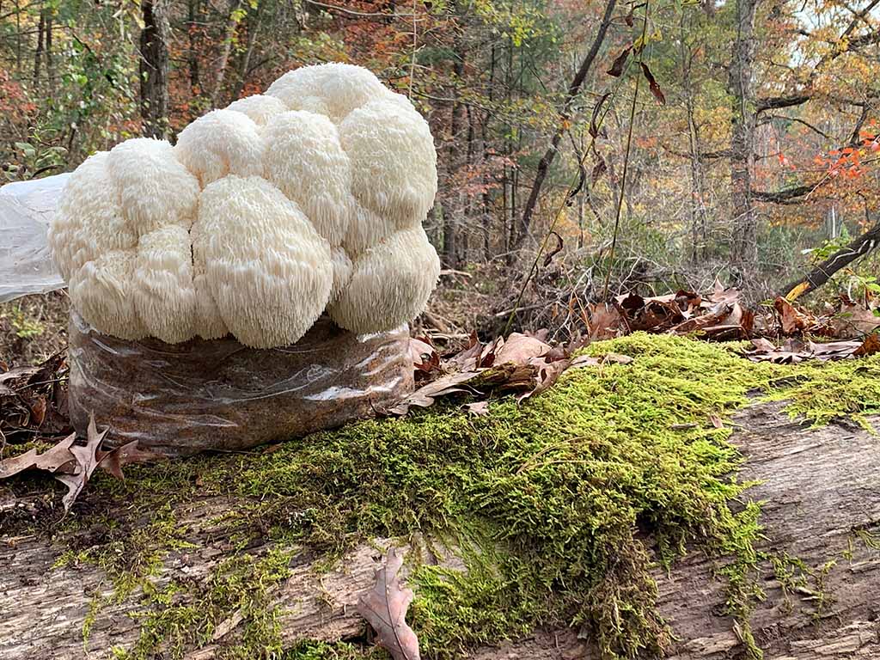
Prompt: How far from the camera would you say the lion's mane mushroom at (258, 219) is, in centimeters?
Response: I'd estimate 41.8 centimeters.

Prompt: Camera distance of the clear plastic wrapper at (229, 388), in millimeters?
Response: Its depth is about 466 millimeters.

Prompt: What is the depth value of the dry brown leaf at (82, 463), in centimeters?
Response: That's 44.2 centimeters.

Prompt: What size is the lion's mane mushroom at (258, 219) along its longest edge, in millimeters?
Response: It's 223 millimeters long.

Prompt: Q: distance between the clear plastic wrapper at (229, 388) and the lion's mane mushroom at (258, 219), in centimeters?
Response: Roughly 11.1 centimeters in a straight line.

